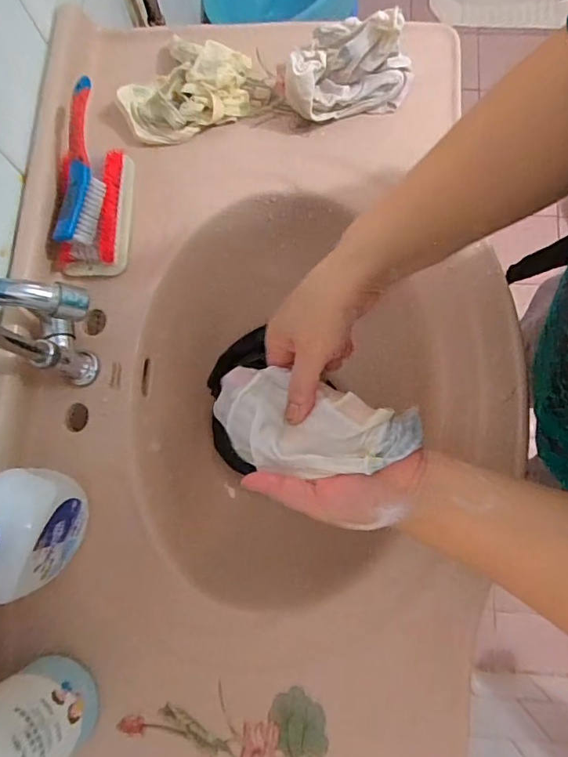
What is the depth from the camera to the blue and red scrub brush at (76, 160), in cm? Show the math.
Opposite edges: (86, 75), (64, 244)
Real size parallel to the image plane: about 16.3 cm
Size in pixels = sqrt((86 - 64)^2 + (244 - 75)^2) = 170 px
Focal length: about 470 px
Depth = focal length * real size / size in pixels = 470 * 16.3 / 170 = 45.1 cm
